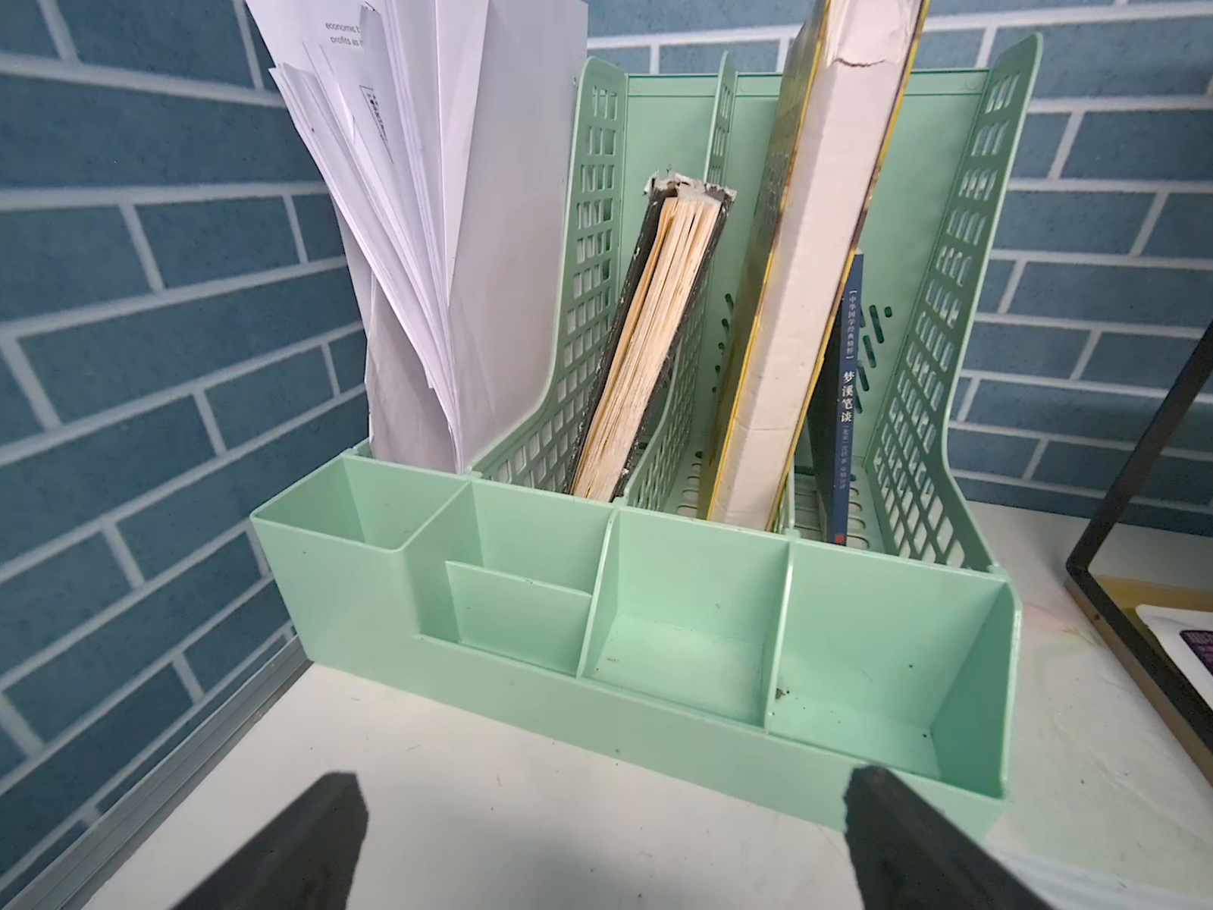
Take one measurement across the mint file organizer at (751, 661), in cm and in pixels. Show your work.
Physical size ≈ 43.0 cm
Edge pixels: (629, 760), (654, 76)
Apparent size = √((654 − 629)² + (760 − 76)²) = 684 px
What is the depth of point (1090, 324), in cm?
35.6
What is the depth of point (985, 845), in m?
0.207
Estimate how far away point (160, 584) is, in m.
0.283
